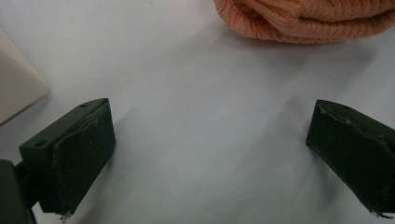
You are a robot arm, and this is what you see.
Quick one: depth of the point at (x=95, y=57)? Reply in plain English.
Approximately 0.114 metres.
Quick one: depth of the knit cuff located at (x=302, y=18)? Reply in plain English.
Approximately 0.093 metres.
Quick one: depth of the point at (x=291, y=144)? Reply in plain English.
Approximately 0.098 metres.
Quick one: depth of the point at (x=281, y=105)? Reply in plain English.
Approximately 0.107 metres.
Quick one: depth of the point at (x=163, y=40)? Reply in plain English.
Approximately 0.123 metres.
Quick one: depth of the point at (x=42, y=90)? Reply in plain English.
Approximately 0.101 metres.
